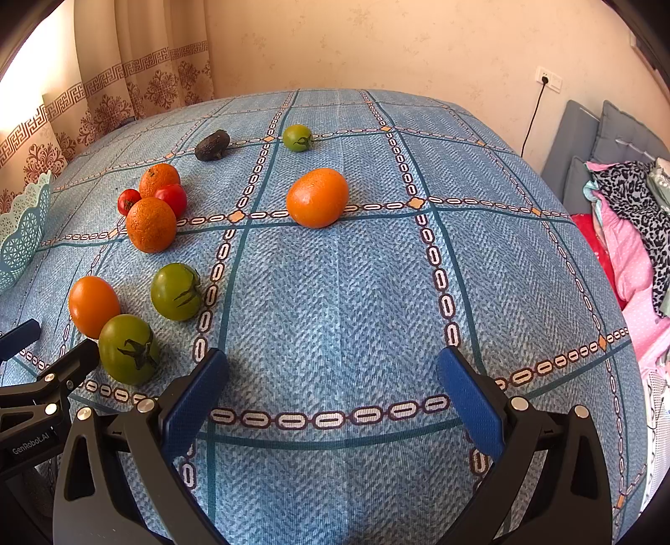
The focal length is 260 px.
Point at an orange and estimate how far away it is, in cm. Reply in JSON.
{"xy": [317, 199], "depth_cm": 14.2}
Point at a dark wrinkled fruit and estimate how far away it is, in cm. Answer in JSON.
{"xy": [210, 148], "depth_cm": 20.5}
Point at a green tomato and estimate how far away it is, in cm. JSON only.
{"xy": [175, 297], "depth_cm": 10.6}
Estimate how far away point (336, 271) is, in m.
0.138
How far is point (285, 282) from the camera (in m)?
0.135
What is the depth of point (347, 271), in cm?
13.9
